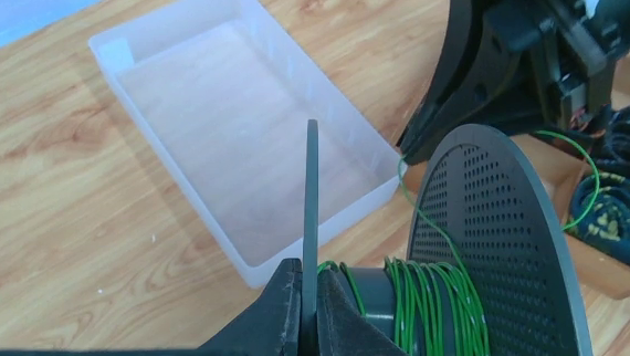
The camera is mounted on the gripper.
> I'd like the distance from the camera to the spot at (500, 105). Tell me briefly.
24.4 cm or so.
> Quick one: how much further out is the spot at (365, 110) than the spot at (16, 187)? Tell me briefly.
8.0 cm, approximately.
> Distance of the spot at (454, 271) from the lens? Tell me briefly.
Maybe 17.5 cm.
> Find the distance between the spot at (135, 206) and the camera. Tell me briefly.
Close to 45.0 cm.
